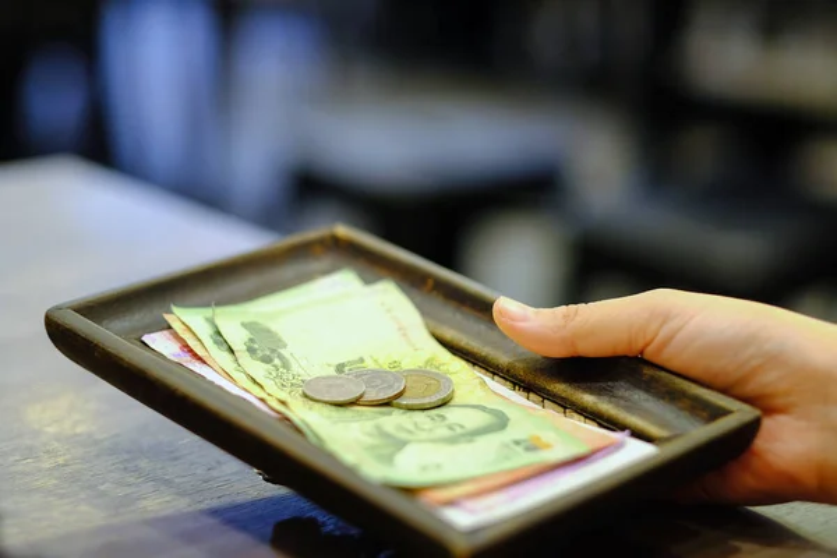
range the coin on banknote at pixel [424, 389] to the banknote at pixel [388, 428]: 0.04 metres
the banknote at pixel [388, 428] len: 0.15 metres
